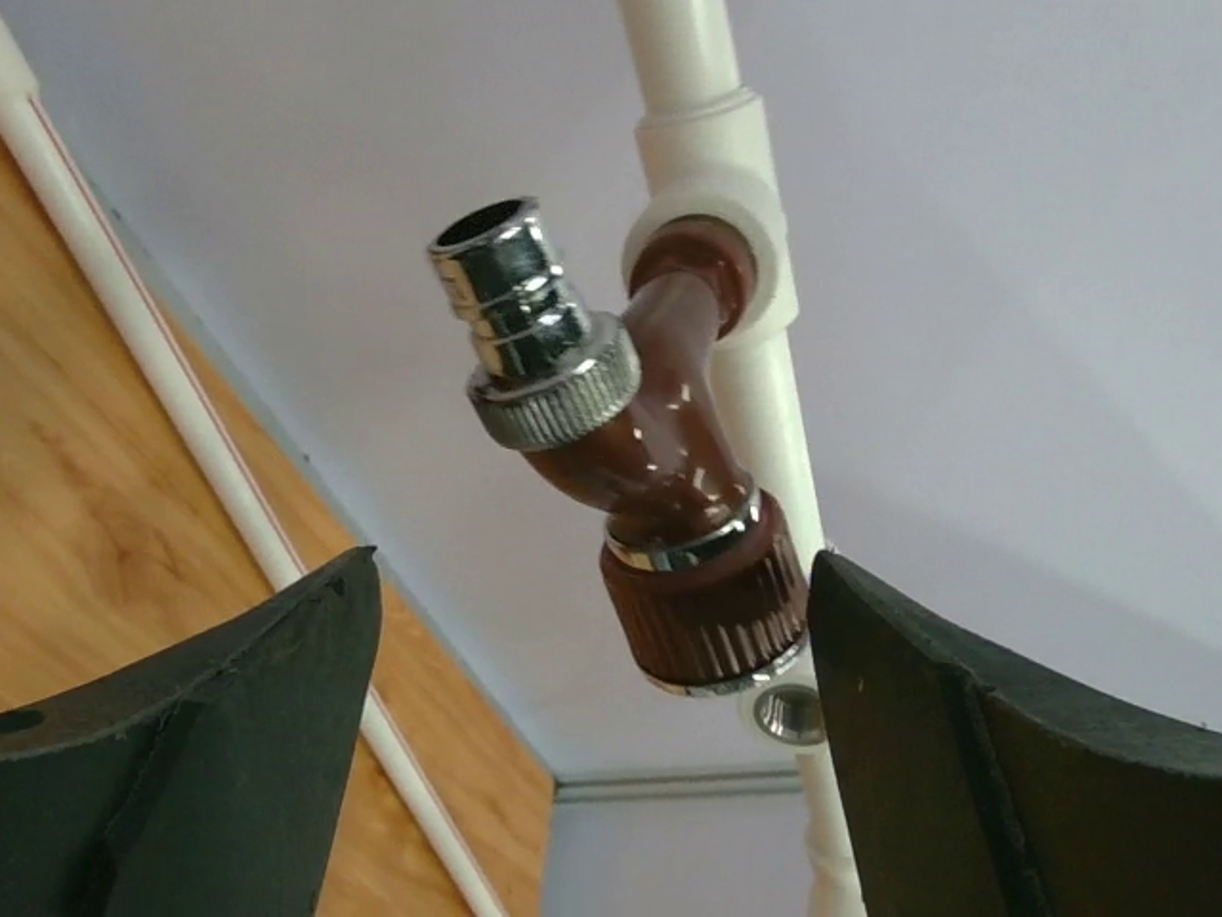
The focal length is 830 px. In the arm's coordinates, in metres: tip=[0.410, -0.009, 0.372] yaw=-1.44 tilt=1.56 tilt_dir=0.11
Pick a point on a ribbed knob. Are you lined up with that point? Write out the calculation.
Ribbed knob: pixel (713, 616)
Going straight down, the gripper lands at: (593, 563)
Gap right in the image ≈ 0.012 m
Gap up in the image ≈ -0.008 m
Image right, in the arm's axes = (cos(yaw), sin(yaw)) = (cos(-1.44), sin(-1.44)) = (0.130, -0.991)
Image up, in the arm's axes = (-sin(yaw), cos(yaw)) = (0.991, 0.130)
Move = gap right · image right + gap up · image up = 0.012 · (0.130, -0.991) + (-0.008) · (0.991, 0.130) = (-0.006, -0.013) m
Target = tip + move = (0.410, -0.009) + (-0.006, -0.013) = (0.404, -0.022) m
Distance to move = √((-0.006)² + (-0.013)²) = 0.014 m
Lined up (within 0.02 m)? 0.014 < 0.02, so yes
